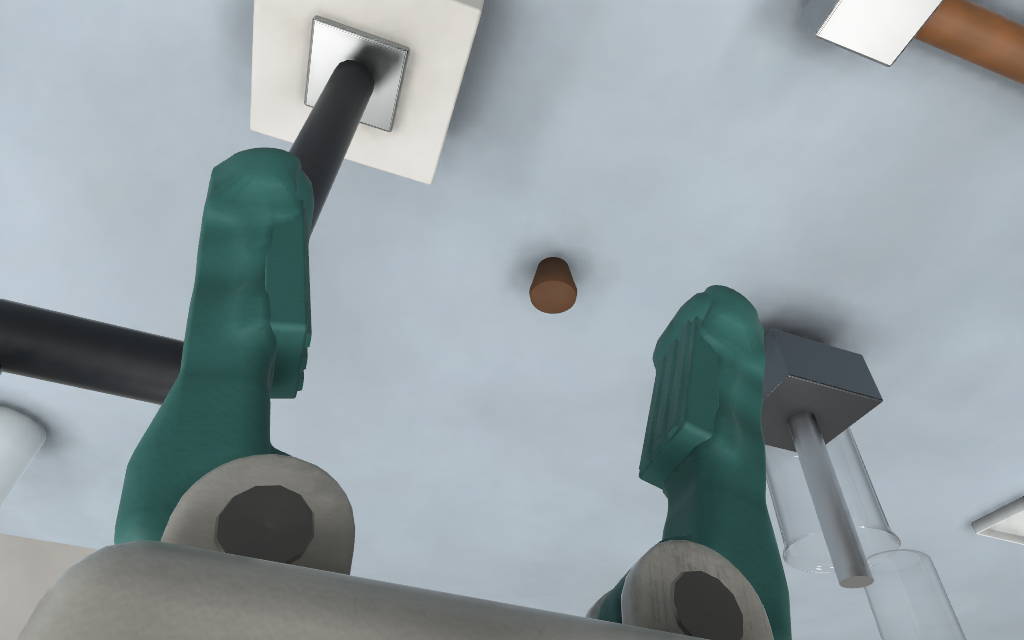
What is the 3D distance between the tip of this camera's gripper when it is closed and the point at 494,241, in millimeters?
371

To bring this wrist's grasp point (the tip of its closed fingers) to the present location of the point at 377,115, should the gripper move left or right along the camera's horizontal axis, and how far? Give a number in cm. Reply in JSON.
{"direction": "left", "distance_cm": 7.3}

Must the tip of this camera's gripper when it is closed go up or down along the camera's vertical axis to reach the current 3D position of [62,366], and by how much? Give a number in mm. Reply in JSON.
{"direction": "down", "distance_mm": 24}

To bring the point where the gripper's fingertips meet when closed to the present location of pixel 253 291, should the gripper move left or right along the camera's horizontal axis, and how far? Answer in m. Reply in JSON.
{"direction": "left", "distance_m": 0.033}

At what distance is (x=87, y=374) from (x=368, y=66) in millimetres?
217

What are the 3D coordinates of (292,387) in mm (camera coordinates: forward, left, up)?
(91, 32, -10)

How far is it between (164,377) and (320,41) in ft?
0.696

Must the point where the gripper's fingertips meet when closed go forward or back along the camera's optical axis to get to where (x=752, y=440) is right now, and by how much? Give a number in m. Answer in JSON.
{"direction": "back", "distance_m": 0.024}

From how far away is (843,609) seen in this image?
1011 mm

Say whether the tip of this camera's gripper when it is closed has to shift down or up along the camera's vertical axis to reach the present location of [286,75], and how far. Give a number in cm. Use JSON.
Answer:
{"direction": "up", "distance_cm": 12.2}

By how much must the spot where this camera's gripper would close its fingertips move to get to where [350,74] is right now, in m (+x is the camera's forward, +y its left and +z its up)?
(0.190, 0.080, 0.113)

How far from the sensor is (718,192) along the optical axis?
44.8cm

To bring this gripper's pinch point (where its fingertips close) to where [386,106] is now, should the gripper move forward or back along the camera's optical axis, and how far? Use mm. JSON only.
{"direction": "forward", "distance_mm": 219}

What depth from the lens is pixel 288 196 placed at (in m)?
0.099

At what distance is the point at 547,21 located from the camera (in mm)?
368

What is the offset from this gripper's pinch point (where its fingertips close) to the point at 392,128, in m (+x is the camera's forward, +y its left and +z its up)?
(0.230, 0.066, 0.098)

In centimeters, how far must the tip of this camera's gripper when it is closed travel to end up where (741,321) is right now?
4.7

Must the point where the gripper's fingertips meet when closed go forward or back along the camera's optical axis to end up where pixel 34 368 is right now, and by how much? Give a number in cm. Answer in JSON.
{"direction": "forward", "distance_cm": 5.0}

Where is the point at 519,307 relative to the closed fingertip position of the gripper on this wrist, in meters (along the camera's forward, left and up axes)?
(0.419, -0.009, 0.000)
